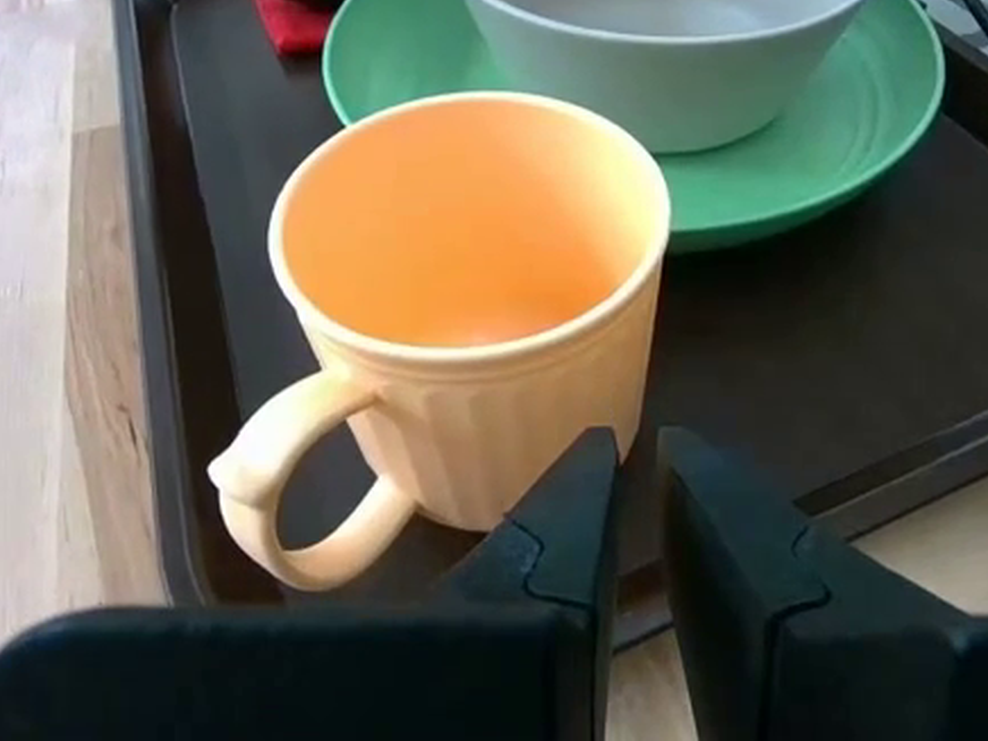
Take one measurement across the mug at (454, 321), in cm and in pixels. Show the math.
True span ~ 11.3 cm
Edge pixels: (405, 522), (511, 94)
Span in pixels = sqrt((511 - 405)**2 + (522 - 94)**2) = 441 px
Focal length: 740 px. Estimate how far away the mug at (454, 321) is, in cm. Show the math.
Distance from the camera = focal length * true span / span in pixels = 740 * 11.3 / 441 = 19.0 cm
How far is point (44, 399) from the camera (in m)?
0.24
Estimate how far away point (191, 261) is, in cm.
27.4
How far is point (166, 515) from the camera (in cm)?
19.6
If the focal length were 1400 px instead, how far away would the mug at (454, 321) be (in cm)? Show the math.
Distance from the camera = focal length * true span / span in pixels = 1400 * 11.3 / 441 = 35.9 cm
